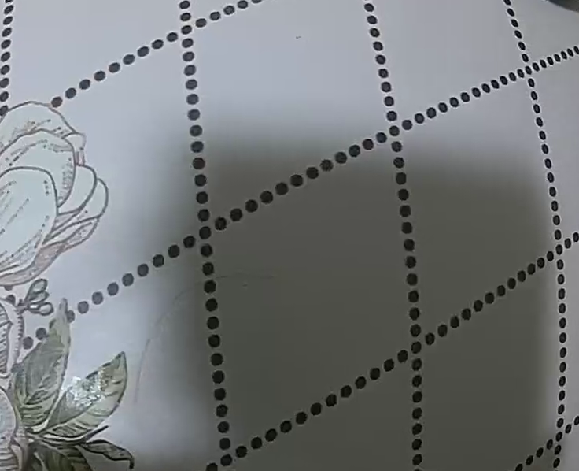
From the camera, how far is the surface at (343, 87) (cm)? 18.2 cm
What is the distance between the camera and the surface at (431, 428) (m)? 0.172 m
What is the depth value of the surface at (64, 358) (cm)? 15.5 cm
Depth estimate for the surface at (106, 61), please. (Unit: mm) 170 mm
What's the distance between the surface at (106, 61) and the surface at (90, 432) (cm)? 14.2 cm
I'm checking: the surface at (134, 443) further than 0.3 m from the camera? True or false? false
